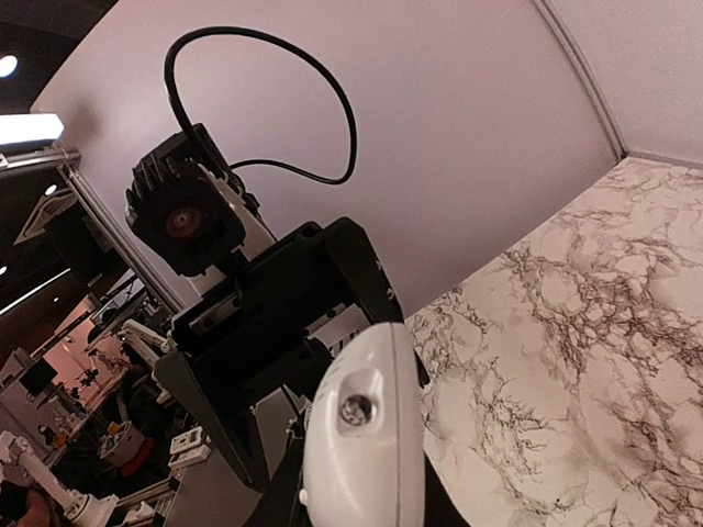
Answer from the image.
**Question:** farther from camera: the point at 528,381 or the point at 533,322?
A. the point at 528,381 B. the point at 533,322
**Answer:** B

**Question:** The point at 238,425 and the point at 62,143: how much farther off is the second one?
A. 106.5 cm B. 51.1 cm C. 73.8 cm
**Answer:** B

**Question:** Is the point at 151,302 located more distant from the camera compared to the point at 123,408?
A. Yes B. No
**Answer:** B

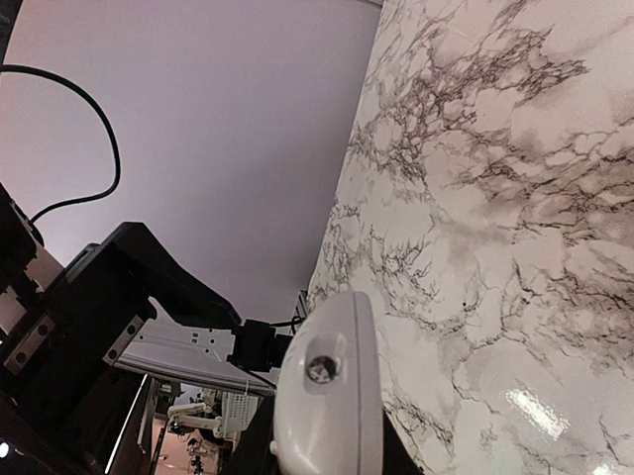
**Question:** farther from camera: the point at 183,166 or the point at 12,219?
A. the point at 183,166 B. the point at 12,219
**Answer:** A

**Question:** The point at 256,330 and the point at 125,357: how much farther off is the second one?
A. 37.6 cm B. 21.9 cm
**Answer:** B

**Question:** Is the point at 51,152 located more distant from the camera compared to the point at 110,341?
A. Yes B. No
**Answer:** A

